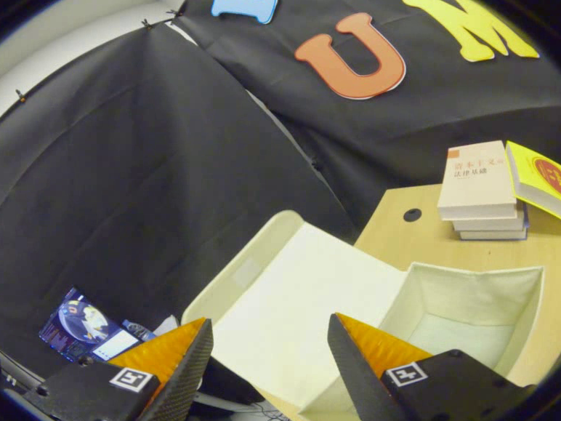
How much distance separates the camera from the point at column 144, row 215? ~720 millimetres.
How much distance separates the camera from the point at column 317, row 205? ~913 millimetres.
How much distance separates the camera from the dark printed card seen at column 85, row 329? ~505 millimetres.
How much distance separates the camera from the point at column 244, row 122? ~818 millimetres.
How much distance separates the camera from the point at column 455, row 181? ~413 millimetres.
How much distance separates the camera from the point at column 355, row 347? ~93 millimetres.
Estimate the distance between the camera and the point at column 384, row 91. ~587 millimetres.
